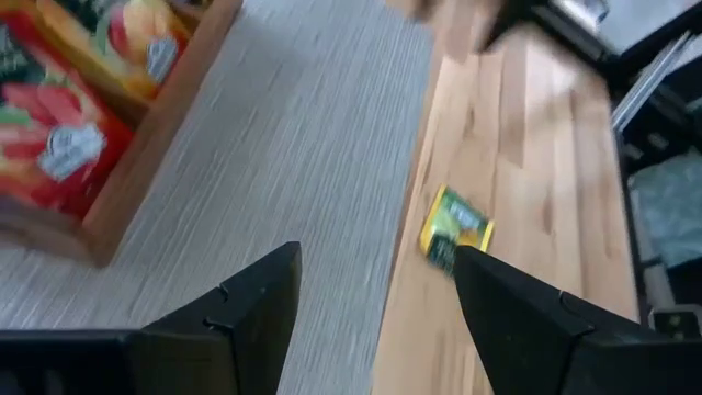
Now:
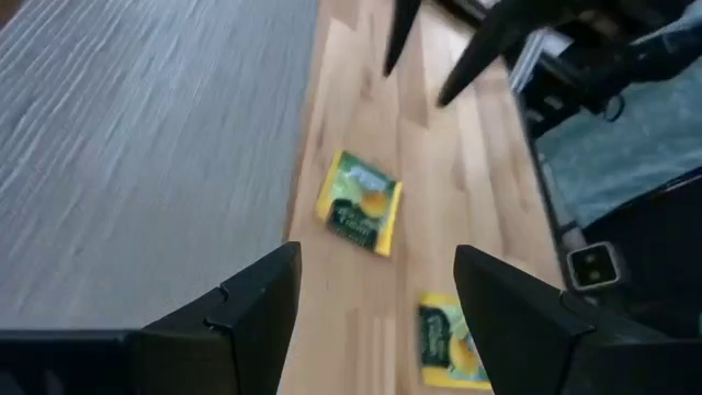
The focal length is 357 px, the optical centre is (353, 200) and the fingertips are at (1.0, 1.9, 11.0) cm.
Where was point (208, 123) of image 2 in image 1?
[339, 153]
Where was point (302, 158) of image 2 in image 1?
[411, 191]
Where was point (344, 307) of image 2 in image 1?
[435, 330]
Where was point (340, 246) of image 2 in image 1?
[436, 277]
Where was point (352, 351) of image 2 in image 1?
[438, 370]
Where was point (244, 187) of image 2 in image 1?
[364, 214]
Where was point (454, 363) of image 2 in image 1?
out of view
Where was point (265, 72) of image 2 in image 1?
[385, 111]
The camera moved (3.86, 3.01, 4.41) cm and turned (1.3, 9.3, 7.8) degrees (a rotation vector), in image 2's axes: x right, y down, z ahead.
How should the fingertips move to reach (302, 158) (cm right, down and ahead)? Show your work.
In image 1: (411, 191)
Lens distortion: small
With the camera's turn undone = (411, 191) rotated by (-1.3, -9.3, -7.8) degrees = (352, 195)
Shift in x = 352 - 302 = 50 px
Pixels from centre = 352 - 353 = -1 px
Depth = (focal length · move right - pixels from centre · move ahead) / shift = (357 · 3.86 - (-1) · 4.41) / 50 = (1378.02 - (-4.41)) / 50 = 1382.43 / 50 = 27.6 cm
Right of the camera = (x - centre x) · depth / focal length = (302 - 353) · 27.6 / 357 = -3.9 cm
Down from the camera = (y - centre y) · depth / focal length = (158 - 200) · 27.6 / 357 = -3.2 cm
Offset = (right, down, depth) - fingertips = (-3.9, -3.2, 27.6) - (1.0, 1.9, 11.0) = (-4.9, -5.1, 16.6) cm
Would the fingertips close on that exact spot? no
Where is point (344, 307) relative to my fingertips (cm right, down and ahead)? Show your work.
In image 1: (435, 330)
Lens distortion: small
With the camera's turn undone = (435, 330) rotated by (-1.3, -9.3, -7.8) degrees = (393, 327)
Shift in x = 393 - 344 = 49 px
Pixels from centre = 393 - 353 = 40 px
Depth = (focal length · move right - pixels from centre · move ahead) / shift = (357 · 3.86 - 40 · 4.41) / 49 = (1378.02 - 176.4) / 49 = 1201.62 / 49 = 24.5 cm
Right of the camera = (x - centre x) · depth / focal length = (344 - 353) · 24.5 / 357 = -0.6 cm
Down from the camera = (y - centre y) · depth / focal length = (307 - 200) · 24.5 / 357 = 7.3 cm
Offset = (right, down, depth) - fingertips = (-0.6, 7.3, 24.5) - (1.0, 1.9, 11.0) = (-1.6, 5.4, 13.5) cm
Would the fingertips close on that exact spot? no
